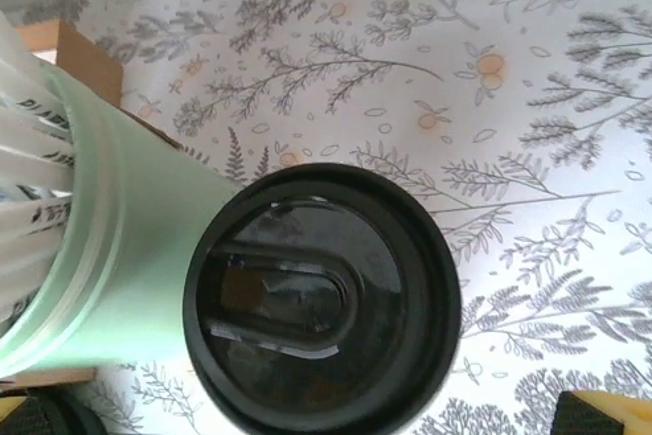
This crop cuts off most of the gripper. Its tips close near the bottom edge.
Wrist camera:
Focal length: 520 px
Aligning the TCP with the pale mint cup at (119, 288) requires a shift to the left.
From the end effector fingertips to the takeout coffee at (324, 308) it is 5.6 centimetres.
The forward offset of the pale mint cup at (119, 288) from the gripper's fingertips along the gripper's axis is 6.6 centimetres.
